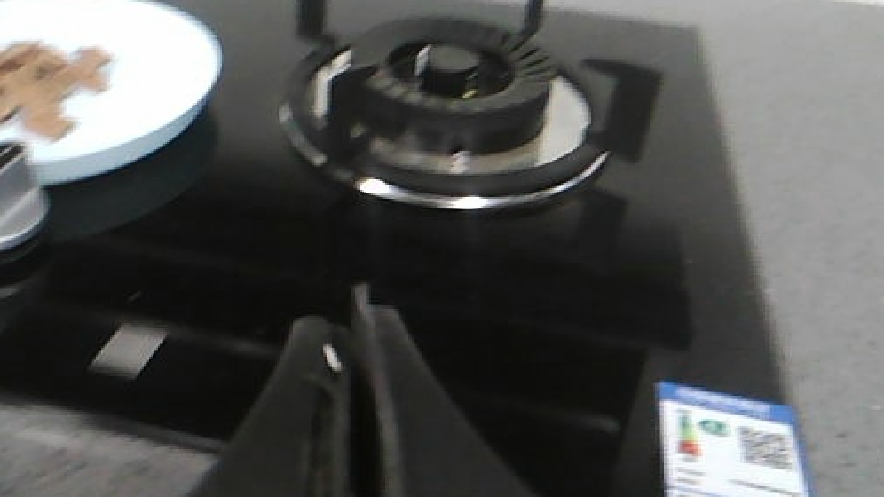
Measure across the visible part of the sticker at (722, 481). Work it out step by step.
Physical size: about 5.0 cm
Edge pixels: (664, 486), (809, 474)
Size in pixels = sqrt((809 - 664)^2 + (486 - 474)^2) = 145 px
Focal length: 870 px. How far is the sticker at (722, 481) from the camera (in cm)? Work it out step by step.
Depth = focal length * physical size / size in pixels = 870 * 5.0 / 145 = 30.0 cm
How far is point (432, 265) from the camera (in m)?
0.375
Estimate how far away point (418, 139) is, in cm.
43.0
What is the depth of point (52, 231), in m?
0.384
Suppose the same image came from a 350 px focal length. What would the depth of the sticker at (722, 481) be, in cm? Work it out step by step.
Depth = focal length * physical size / size in pixels = 350 * 5.0 / 145 = 12.1 cm
